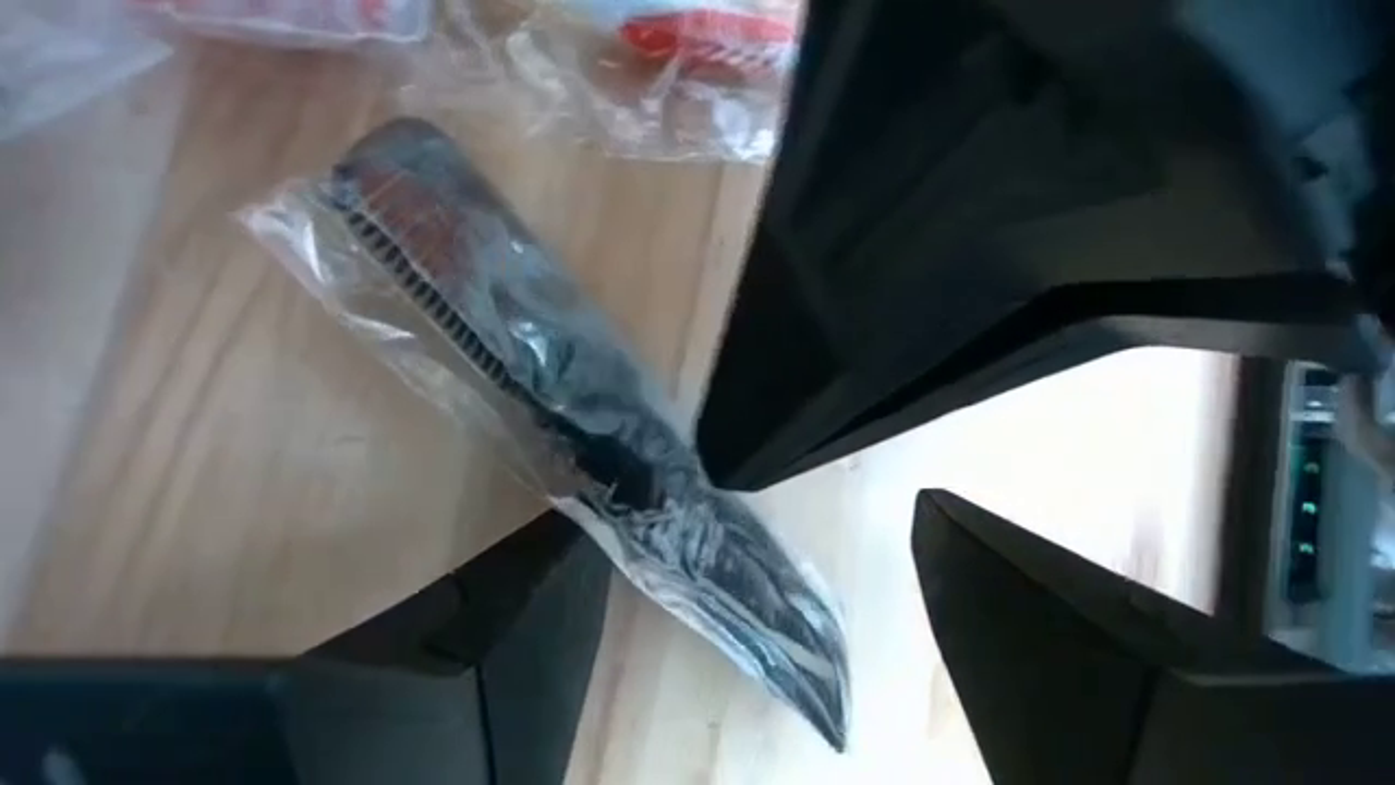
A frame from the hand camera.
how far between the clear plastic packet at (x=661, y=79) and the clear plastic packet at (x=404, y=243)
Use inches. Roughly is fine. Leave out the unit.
2

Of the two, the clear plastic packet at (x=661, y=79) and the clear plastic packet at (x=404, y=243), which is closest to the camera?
clear plastic packet at (x=404, y=243)

